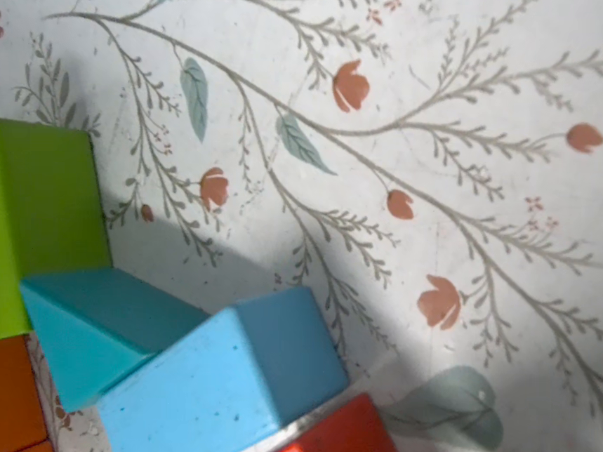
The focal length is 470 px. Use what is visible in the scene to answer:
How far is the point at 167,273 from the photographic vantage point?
166mm

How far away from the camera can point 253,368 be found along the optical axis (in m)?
0.107

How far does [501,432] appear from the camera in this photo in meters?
0.100

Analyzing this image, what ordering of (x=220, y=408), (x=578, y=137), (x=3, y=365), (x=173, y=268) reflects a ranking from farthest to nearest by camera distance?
(x=3, y=365), (x=173, y=268), (x=220, y=408), (x=578, y=137)

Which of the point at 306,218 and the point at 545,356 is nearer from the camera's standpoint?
the point at 545,356

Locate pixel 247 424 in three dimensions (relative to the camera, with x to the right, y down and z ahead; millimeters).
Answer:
(-11, 41, 108)

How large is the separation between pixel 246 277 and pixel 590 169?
9.8cm

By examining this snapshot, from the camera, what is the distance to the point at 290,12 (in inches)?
5.32

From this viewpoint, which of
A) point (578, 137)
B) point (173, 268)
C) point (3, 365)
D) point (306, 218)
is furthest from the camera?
point (3, 365)

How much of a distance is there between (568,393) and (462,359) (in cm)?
2.5

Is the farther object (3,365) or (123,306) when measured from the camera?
(3,365)

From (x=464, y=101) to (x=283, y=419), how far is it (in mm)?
78

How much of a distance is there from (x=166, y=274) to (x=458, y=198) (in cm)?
10.1

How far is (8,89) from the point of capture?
219 mm

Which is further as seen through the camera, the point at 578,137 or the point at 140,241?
the point at 140,241

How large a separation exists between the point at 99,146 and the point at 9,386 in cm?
9.4

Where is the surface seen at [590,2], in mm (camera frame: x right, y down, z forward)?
(59, -43, 88)

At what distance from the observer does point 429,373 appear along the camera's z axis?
0.111m

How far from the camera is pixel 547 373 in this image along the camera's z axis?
94 millimetres

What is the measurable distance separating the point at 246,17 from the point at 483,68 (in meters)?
0.073

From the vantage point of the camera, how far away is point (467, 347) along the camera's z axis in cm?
10.5

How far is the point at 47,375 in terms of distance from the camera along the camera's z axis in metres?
0.209

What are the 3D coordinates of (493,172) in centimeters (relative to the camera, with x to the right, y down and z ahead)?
(4.4, -1.2, 10.1)
